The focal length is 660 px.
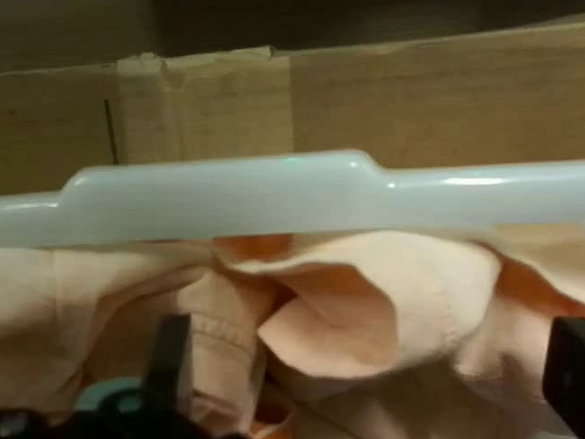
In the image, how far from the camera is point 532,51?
0.817 feet

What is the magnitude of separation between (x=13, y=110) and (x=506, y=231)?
19.3cm

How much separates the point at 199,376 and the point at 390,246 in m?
0.067

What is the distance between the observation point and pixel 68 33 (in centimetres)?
51.4

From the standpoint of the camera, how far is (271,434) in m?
0.216

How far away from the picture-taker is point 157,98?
258mm

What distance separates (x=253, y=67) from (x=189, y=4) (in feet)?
0.910

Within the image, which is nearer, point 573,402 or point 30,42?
point 573,402

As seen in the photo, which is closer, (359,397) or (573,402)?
(573,402)

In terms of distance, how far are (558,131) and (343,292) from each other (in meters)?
0.131

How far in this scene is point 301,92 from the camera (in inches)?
10.04

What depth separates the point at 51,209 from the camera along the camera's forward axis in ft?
0.563

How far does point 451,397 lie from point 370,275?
11.6cm

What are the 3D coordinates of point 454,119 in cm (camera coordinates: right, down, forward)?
(6.0, -3.7, 25.4)

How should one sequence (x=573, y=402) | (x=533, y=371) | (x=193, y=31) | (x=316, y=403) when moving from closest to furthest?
1. (x=573, y=402)
2. (x=533, y=371)
3. (x=316, y=403)
4. (x=193, y=31)

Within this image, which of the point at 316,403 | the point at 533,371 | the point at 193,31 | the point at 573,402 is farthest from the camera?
the point at 193,31

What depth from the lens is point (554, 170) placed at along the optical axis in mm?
166

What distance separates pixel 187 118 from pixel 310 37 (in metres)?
0.267

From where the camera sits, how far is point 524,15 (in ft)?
1.620

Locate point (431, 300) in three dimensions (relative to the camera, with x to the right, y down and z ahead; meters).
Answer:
(0.030, 0.018, 0.149)

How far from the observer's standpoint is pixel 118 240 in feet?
0.569

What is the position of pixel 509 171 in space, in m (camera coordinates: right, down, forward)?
(0.053, -0.012, 0.168)

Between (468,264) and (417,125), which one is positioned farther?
(417,125)
